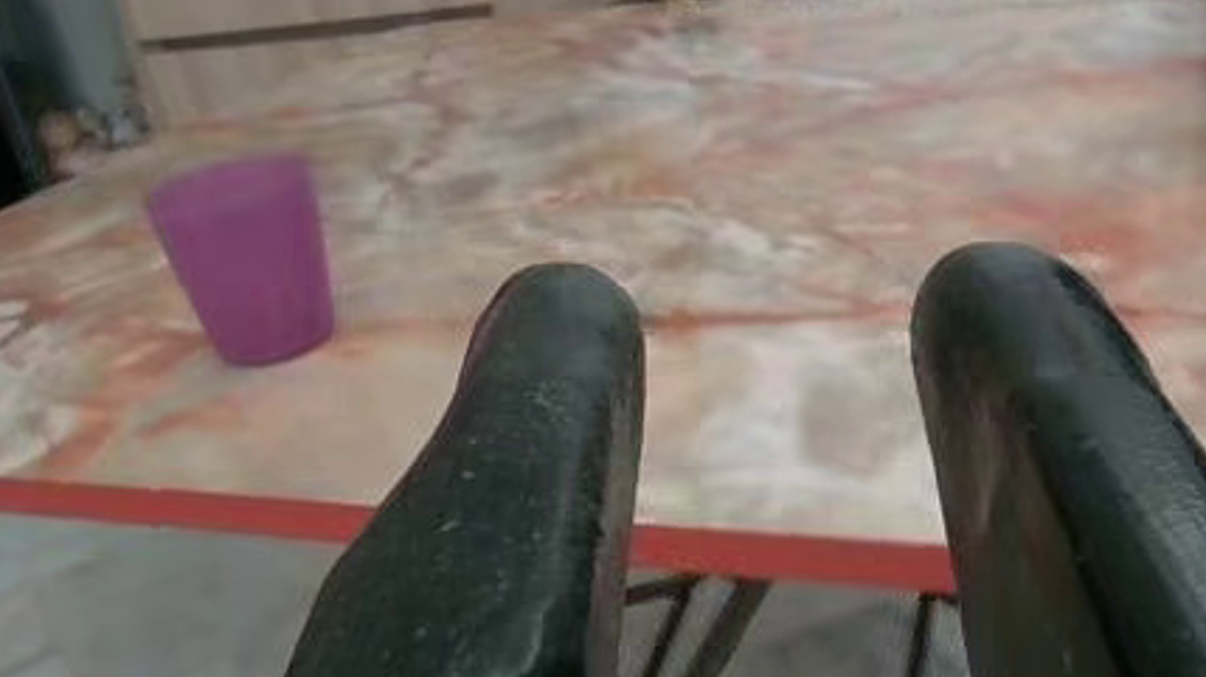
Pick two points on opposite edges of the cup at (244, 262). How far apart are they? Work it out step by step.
True span ≈ 6.1 cm
Edge pixels: (178, 276), (324, 247)
Span in pixels = √((324 - 178)² + (276 - 247)²) = 149 px
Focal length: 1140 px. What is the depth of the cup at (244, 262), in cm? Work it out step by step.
Distance = focal length · true span / span in pixels = 1140 · 6.1 / 149 = 46.7 cm
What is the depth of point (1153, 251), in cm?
49.5
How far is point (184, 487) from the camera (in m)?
0.425
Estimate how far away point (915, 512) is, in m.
0.351
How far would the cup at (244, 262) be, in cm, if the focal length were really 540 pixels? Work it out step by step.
Distance = focal length · true span / span in pixels = 540 · 6.1 / 149 = 22.1 cm
